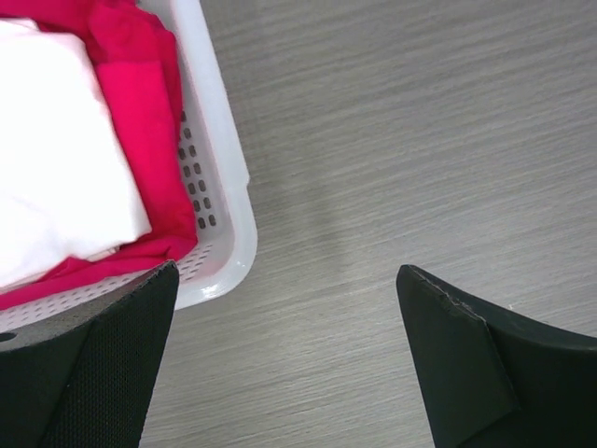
Quick one: fingertip distance to the white basket at <215, 159>?
approx 10.7 cm
Where does the white cloth at <71, 203> sit laterally compared with the fingertips?
Roughly 16.4 cm to the left.
